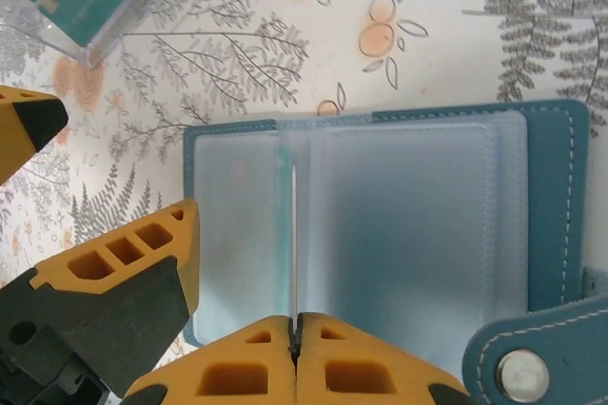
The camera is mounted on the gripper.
[request] find the forward offset of the floral cloth located at column 588, row 29 from the fingertips along the tool axis
[reply] 39 mm.
[request] The card holder located at column 546, row 197 relative to the end effector axis, up/down, as seen from the wrist camera?
[reply] 24 mm up.
[request] Which direction, left or right, aligns the end effector with the card holder located at column 546, row 197?
[reply] Right.
[request] what correction lines the end effector up with the frosted sleeves located at column 409, row 218? horizontal and vertical
[reply] 34 mm to the right, 7 mm up.
